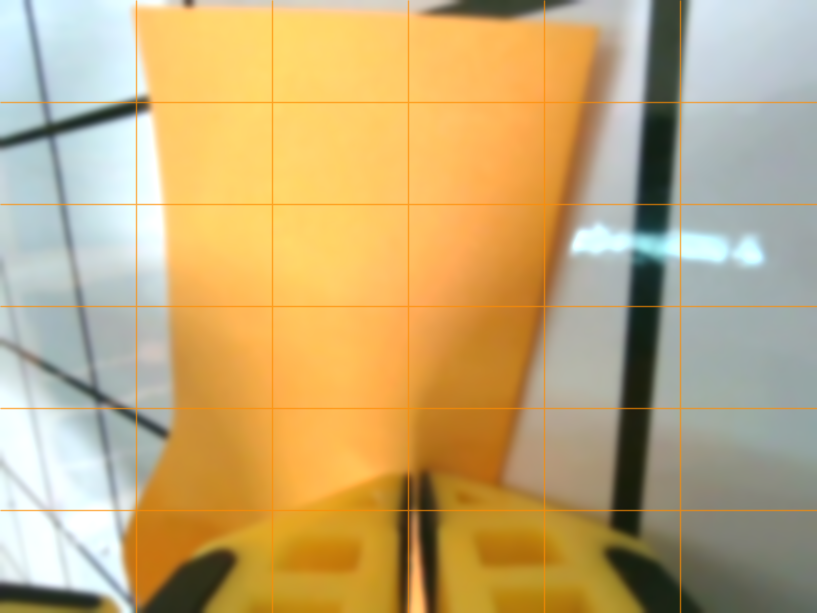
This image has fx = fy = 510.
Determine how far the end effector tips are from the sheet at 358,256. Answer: 4.6 cm.
